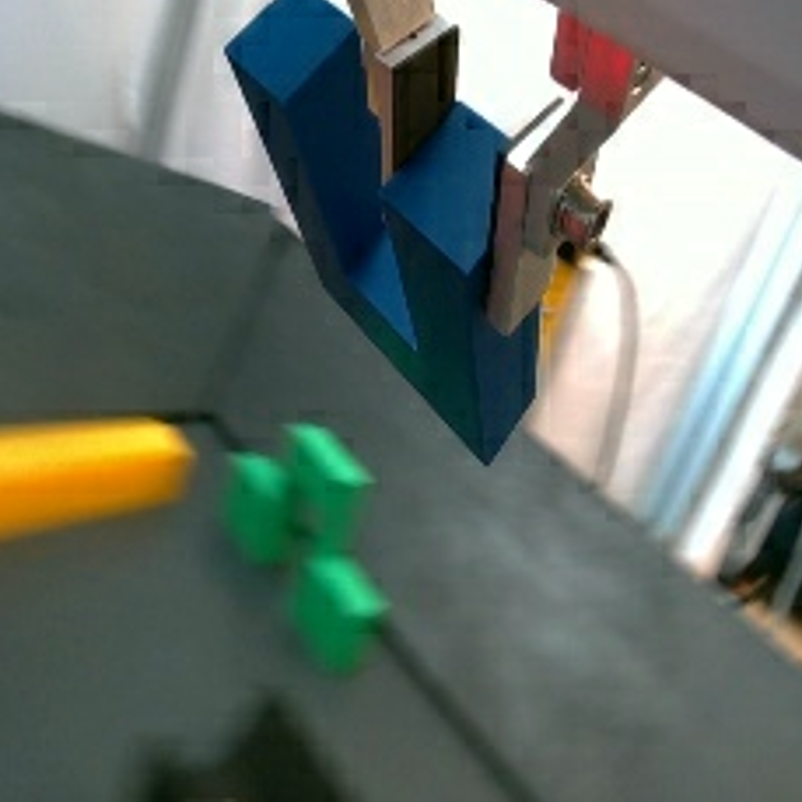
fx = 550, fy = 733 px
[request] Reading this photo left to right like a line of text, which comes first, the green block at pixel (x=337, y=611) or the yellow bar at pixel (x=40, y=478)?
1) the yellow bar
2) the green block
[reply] 1
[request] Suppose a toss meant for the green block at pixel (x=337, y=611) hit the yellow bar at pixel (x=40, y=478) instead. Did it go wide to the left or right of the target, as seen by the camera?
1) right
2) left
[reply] 2
